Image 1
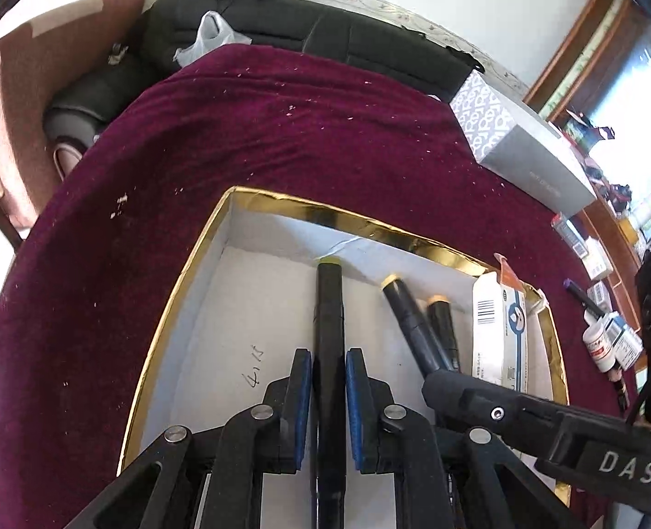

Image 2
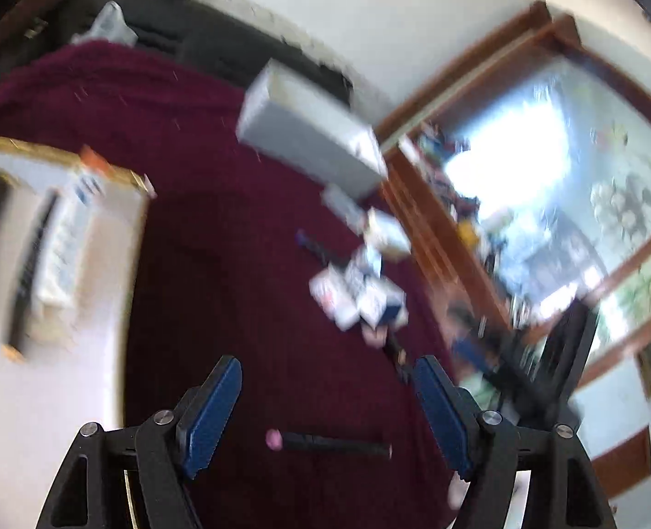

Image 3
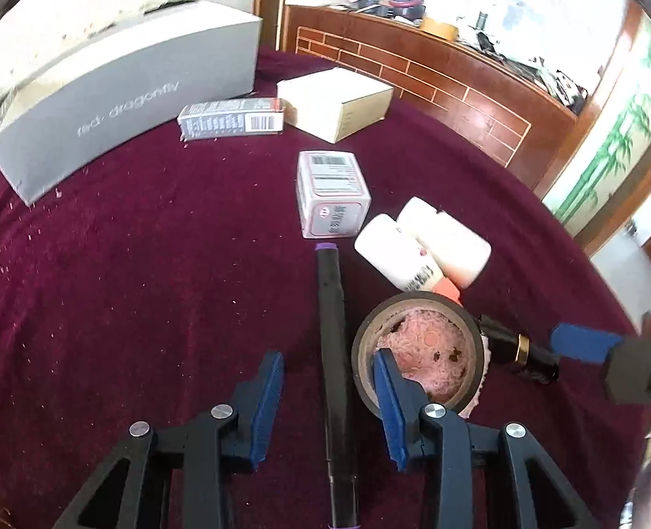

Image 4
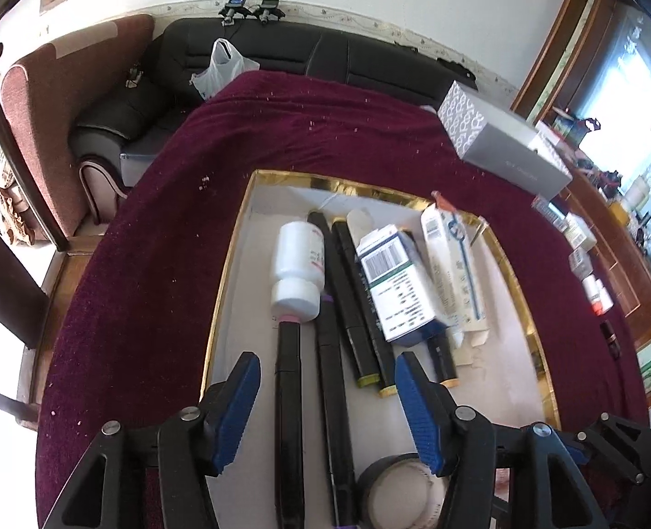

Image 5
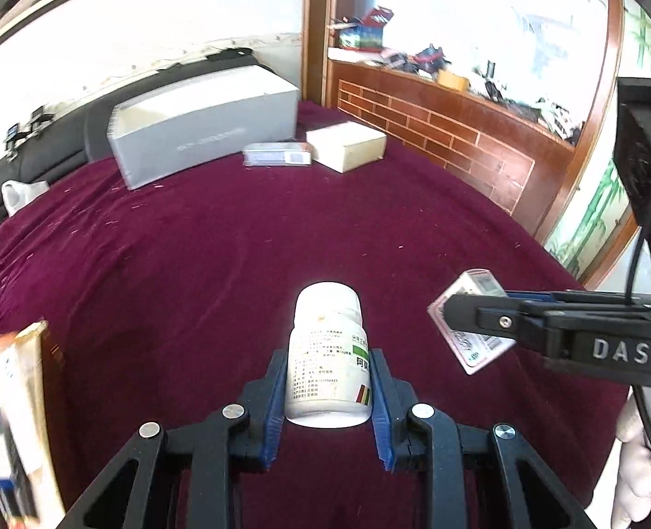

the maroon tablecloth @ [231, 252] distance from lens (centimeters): 26.6
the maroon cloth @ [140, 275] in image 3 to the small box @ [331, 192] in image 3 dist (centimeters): 12.3
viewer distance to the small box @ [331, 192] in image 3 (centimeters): 15.1
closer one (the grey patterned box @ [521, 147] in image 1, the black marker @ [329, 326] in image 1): black marker
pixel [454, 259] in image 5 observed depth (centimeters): 27.4
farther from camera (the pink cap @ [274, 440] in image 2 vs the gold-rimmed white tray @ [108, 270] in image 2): pink cap
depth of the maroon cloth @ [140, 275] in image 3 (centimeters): 14.2
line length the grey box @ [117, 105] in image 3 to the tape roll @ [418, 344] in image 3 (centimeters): 30.0
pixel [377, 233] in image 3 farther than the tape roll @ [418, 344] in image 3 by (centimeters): 3.8
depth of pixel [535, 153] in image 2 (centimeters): 112.5
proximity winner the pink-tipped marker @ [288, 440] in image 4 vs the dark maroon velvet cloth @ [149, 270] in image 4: pink-tipped marker
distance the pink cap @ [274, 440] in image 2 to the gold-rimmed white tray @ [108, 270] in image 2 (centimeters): 18.0
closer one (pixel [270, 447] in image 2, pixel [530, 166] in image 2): pixel [270, 447] in image 2
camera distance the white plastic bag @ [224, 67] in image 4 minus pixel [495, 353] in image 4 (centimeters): 67.0
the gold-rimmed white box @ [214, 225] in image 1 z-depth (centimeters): 11.9
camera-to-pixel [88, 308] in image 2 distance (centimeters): 13.6
